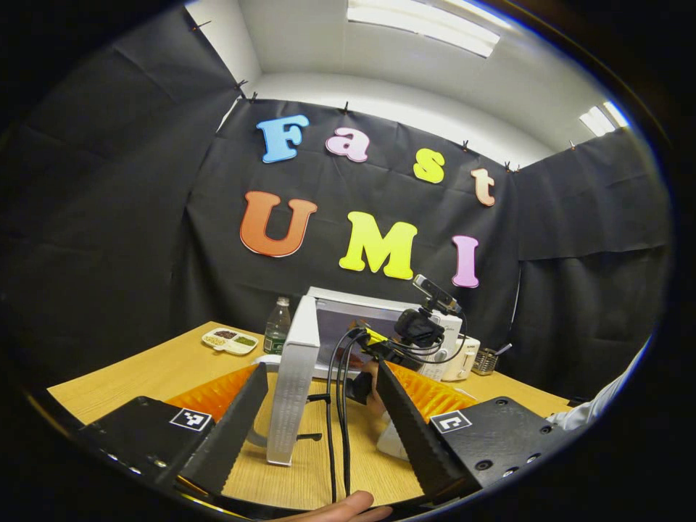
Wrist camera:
- Give the depth of the bottle at x=278, y=324 relative to the camera.
- 51.7 cm
- What distance separates point x=418, y=153 from the camera?
- 110.4 cm
- Who's closer to the camera, point x=201, y=188 or the sectioned snack tray at x=229, y=340?
- the sectioned snack tray at x=229, y=340
- If you measured from the camera, would point x=289, y=307 or point x=497, y=320 be closer?
- point x=289, y=307
- How far apart, point to point, are the sectioned snack tray at x=229, y=340 and point x=497, y=320?
- 124.2 cm
